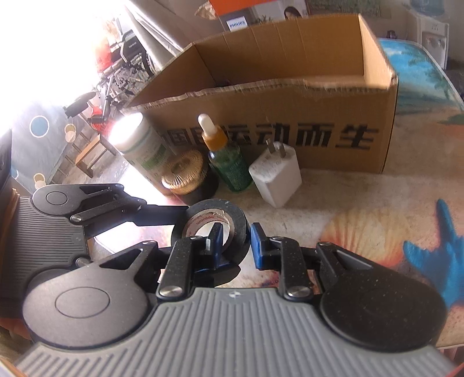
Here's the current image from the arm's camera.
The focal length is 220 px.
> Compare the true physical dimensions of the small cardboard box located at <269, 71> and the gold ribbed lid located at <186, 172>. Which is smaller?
The gold ribbed lid.
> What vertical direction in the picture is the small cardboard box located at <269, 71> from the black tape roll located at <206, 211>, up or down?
Up.
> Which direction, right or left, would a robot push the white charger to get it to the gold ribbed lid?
Left.
